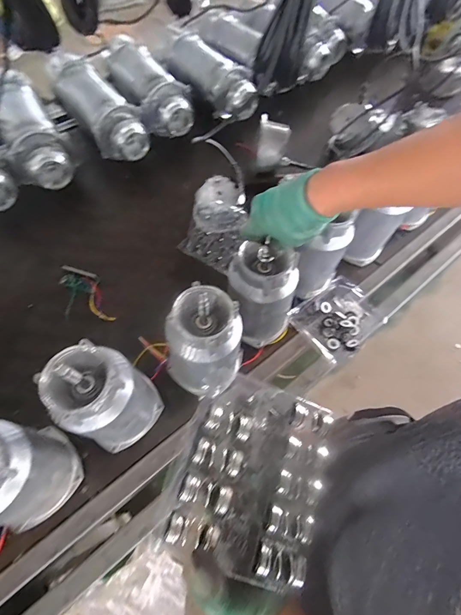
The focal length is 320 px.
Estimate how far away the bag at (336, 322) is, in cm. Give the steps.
Edge pixels: (303, 301), (355, 353)
True span ≈ 16.1 cm
Apparent span = √((355 − 303)² + (353 − 301)²) = 74 px
Distance from the camera = focal length × true span ÷ apparent span = 320 × 16.1 ÷ 74 = 69.6 cm
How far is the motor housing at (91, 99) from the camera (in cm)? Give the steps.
Edge pixels: (55, 52), (140, 160)
True span ≈ 37.7 cm
Apparent span = √((140 − 55)² + (160 − 52)²) = 137 px
Distance from the camera = focal length × true span ÷ apparent span = 320 × 37.7 ÷ 137 = 88.1 cm
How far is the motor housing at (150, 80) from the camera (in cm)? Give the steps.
Edge pixels: (113, 38), (187, 134)
True span ≈ 35.1 cm
Apparent span = √((187 − 113)² + (134 − 38)²) = 121 px
Distance from the camera = focal length × true span ÷ apparent span = 320 × 35.1 ÷ 121 = 92.8 cm
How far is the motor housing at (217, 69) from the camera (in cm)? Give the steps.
Edge pixels: (169, 29), (253, 113)
True span ≈ 35.3 cm
Apparent span = √((253 − 169)² + (113 − 29)²) = 119 px
Distance from the camera = focal length × true span ÷ apparent span = 320 × 35.3 ÷ 119 = 94.9 cm
